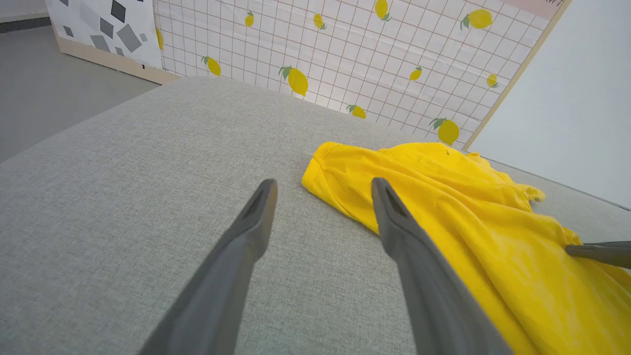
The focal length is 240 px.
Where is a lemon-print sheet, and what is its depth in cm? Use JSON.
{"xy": [406, 64], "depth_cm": 77.3}
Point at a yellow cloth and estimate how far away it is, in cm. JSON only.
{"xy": [553, 296], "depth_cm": 17.7}
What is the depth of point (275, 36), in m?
0.805
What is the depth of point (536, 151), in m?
1.008
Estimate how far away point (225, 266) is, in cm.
6.7
